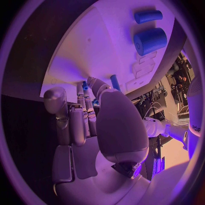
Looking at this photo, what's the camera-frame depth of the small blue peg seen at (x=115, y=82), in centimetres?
The camera is separated from the small blue peg seen at (x=115, y=82) by 13.4 cm.
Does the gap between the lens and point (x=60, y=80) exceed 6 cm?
Yes
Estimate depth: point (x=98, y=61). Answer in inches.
The camera sees point (x=98, y=61) at a depth of 4.2 in.
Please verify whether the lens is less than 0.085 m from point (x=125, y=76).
No
